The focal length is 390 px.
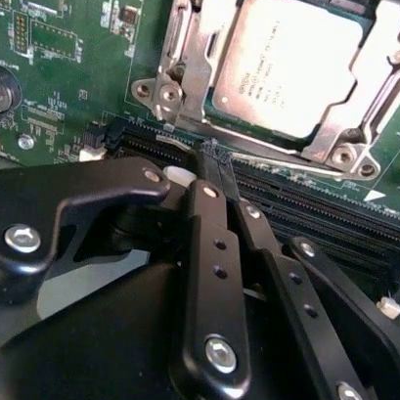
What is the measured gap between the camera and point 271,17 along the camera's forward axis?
12.2 centimetres

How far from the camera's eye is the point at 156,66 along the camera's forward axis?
14.8 cm

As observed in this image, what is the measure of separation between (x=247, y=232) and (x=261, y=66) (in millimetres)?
58

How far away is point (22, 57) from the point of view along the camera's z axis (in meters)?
0.158

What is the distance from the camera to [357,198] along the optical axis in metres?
0.164

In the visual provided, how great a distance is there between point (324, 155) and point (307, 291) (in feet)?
0.231

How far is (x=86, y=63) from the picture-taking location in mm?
153

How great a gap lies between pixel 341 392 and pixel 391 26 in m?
0.105

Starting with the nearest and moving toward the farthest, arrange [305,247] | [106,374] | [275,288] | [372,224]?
[106,374] → [275,288] → [305,247] → [372,224]

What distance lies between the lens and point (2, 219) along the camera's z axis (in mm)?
73

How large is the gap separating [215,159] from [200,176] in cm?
1.7

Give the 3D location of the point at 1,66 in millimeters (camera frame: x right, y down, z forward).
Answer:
(-87, -59, 162)

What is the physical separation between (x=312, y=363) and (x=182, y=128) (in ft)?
0.357

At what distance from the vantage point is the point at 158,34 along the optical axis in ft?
0.460

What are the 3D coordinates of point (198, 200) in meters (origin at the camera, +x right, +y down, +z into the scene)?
(-0.001, 0.000, 0.112)

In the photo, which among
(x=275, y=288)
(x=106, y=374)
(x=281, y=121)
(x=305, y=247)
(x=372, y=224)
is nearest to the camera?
(x=106, y=374)

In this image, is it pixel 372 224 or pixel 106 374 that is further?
pixel 372 224

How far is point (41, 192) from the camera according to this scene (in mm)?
85

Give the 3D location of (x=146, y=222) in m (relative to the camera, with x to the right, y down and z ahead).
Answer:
(-0.015, 0.006, 0.110)

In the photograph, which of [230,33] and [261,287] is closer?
[261,287]

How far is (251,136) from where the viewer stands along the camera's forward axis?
0.497 ft

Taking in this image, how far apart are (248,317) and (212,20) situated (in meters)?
0.095

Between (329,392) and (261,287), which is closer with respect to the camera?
(329,392)
